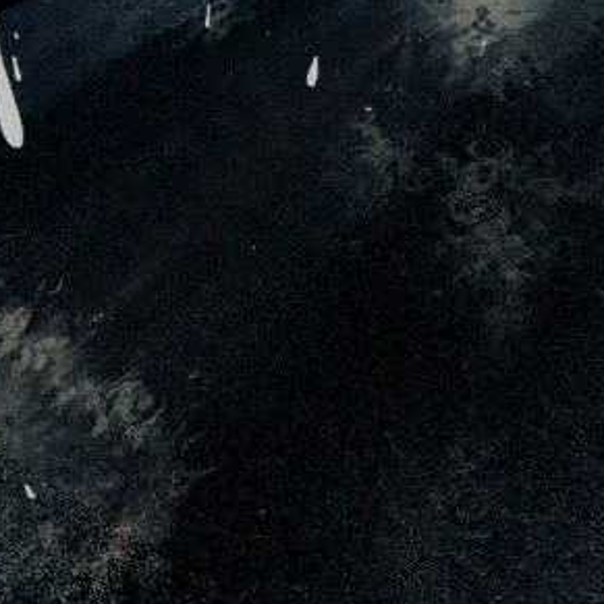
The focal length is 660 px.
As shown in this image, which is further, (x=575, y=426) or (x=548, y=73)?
(x=548, y=73)

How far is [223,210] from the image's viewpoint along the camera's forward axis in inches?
193

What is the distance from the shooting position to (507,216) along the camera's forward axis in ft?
14.6

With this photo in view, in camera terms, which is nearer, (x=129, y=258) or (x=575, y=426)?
(x=575, y=426)

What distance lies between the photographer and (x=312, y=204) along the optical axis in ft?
15.8

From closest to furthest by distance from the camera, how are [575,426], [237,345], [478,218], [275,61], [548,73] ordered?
[575,426] → [237,345] → [478,218] → [548,73] → [275,61]

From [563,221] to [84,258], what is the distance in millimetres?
3305

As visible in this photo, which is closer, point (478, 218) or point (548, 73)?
point (478, 218)

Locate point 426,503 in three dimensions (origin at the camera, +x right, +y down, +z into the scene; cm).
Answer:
(58, 92, 317)

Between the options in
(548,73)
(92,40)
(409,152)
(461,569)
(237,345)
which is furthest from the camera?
(92,40)

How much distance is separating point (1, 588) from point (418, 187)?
11.5 ft

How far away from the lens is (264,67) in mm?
6403

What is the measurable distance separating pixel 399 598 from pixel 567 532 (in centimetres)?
80

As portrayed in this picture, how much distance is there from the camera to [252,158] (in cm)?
532

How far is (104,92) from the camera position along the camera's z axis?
6.45m

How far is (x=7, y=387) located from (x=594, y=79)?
5.08m

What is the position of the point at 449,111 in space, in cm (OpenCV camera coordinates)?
(123, -161, 545)

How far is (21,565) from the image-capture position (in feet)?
10.5

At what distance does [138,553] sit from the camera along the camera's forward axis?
318 centimetres

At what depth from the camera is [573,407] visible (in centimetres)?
341

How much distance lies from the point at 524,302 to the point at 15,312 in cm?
324

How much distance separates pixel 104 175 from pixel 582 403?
3.97 meters

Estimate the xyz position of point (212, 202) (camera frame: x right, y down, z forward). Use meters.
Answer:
(-0.67, -0.77, 4.98)
